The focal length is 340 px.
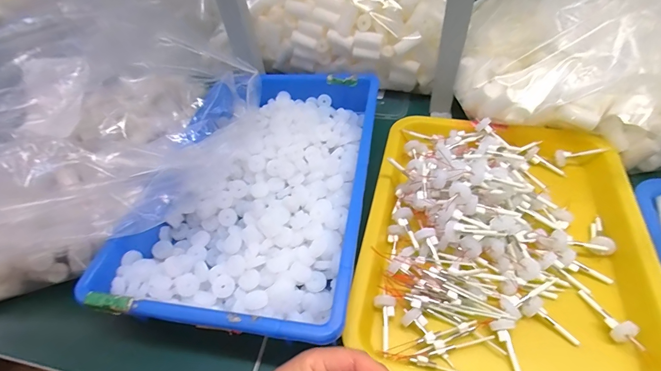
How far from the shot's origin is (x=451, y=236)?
1.077 feet

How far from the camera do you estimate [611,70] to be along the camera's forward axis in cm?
36.1

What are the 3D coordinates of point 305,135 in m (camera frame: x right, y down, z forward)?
(-0.032, -0.064, 0.434)

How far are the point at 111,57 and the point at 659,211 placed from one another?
619 millimetres

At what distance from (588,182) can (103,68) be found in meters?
0.58

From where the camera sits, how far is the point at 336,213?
0.37 meters

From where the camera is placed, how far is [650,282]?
0.30m

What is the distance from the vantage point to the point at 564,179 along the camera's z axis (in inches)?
15.94

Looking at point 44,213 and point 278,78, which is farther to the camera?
point 278,78

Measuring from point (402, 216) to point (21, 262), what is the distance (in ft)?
1.26

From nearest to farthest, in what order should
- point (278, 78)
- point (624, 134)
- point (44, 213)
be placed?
point (44, 213), point (624, 134), point (278, 78)

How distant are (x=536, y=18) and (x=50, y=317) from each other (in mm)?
649

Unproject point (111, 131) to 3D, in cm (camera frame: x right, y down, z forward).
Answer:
(-24.1, -6.0, 37.2)

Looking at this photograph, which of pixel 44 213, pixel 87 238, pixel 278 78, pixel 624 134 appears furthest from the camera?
pixel 278 78

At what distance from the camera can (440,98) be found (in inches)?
19.55

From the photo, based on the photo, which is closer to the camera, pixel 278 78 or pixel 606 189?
pixel 606 189

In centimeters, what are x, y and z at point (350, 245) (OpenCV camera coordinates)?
(1.8, 5.5, 30.8)

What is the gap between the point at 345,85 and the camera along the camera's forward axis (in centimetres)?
49.5

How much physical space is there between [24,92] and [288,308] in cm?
33.6

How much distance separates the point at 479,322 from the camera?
302 mm

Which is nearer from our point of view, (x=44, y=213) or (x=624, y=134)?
(x=44, y=213)

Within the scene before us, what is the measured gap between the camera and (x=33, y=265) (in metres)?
0.33

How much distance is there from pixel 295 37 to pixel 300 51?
0.02 metres
